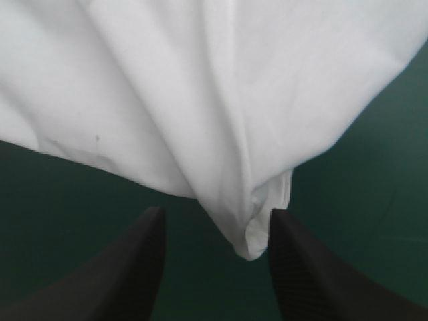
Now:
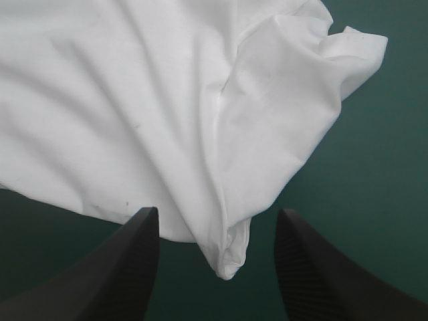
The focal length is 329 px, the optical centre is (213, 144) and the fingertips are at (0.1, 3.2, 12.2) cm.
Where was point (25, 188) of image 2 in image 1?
out of view
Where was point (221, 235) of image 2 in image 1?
[241, 201]
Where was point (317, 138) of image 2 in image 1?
out of view
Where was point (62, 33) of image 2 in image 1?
out of view
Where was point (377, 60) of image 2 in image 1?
out of view
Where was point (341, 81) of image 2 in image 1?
out of view
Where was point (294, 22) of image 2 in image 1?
out of view
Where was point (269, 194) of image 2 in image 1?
[331, 131]
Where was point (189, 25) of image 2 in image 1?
out of view
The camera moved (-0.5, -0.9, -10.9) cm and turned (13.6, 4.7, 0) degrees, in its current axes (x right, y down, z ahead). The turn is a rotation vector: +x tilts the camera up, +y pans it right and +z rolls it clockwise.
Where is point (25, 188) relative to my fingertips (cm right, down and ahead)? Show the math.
Match in image 1: out of view, so can't triangulate
Depth by eye ≈ 26.7 cm
Right of the camera ≈ -15.0 cm
Down from the camera ≈ 3.5 cm
From the fingertips = (right, down, depth) - fingertips = (-15.0, 3.5, 26.7) - (0.1, 3.2, 12.2) = (-15.1, 0.3, 14.5) cm
Would closing now pinch that exact spot? no
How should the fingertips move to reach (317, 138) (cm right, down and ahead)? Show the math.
Match in image 1: out of view, so can't triangulate
Depth by eye ≈ 24.4 cm
Right of the camera = (x - centre x) × depth / focal length = (317 - 213) × 24.4 / 329 = 7.7 cm
Down from the camera = (y - centre y) × depth / focal length = (138 - 144) × 24.4 / 329 = -0.4 cm
From the fingertips = (right, down, depth) - fingertips = (7.7, -0.4, 24.4) - (0.1, 3.2, 12.2) = (7.6, -3.6, 12.2) cm
Would closing now pinch that exact spot? no
